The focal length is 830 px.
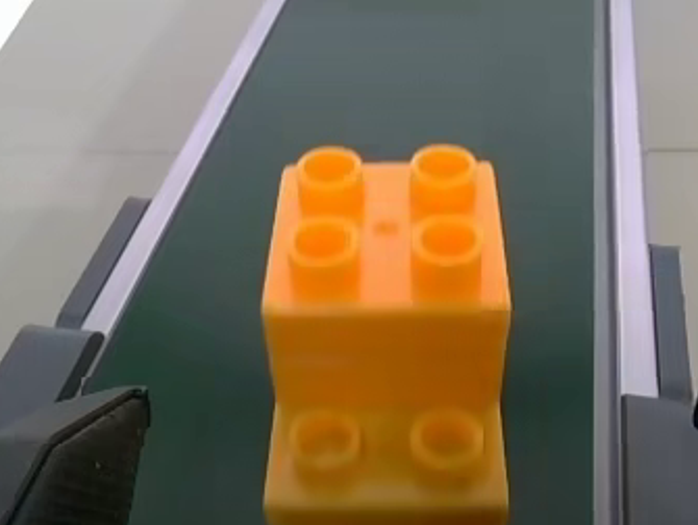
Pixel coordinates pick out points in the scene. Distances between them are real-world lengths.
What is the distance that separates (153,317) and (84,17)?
0.897 feet

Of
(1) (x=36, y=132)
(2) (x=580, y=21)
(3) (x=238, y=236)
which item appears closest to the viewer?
(3) (x=238, y=236)

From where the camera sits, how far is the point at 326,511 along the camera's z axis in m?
0.099

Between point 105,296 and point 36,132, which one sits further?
point 36,132

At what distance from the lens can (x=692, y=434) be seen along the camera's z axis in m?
0.114

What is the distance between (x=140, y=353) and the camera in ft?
0.432

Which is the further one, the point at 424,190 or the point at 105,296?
the point at 105,296

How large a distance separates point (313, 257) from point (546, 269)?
5.2 cm

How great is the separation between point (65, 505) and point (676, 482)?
0.078m

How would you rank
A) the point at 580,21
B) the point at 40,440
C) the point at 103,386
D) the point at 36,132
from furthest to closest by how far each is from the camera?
the point at 36,132 > the point at 580,21 > the point at 103,386 > the point at 40,440

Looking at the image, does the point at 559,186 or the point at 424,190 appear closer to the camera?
the point at 424,190

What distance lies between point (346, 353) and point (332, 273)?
1.0 cm

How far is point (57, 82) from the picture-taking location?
0.329 metres

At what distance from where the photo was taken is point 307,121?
17.8cm

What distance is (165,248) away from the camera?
0.150 meters

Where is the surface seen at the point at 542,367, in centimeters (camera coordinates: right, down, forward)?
(2.9, 1.6, 12.4)

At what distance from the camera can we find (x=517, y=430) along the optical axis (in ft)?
0.381

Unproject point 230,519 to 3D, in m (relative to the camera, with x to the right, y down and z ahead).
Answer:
(-0.016, 0.035, 0.108)

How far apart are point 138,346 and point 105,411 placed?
0.040 m

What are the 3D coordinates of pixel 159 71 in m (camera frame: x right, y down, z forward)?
(-0.074, -0.074, 0.331)

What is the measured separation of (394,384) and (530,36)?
12.5 cm

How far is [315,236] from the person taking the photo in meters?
0.103

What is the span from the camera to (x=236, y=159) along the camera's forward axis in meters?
0.169
